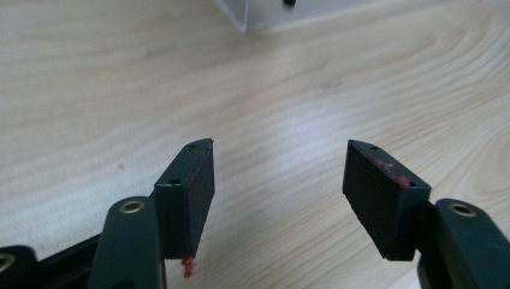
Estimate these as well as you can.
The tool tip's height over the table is four centimetres.
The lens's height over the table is fourteen centimetres.
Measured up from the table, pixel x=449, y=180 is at zero centimetres.
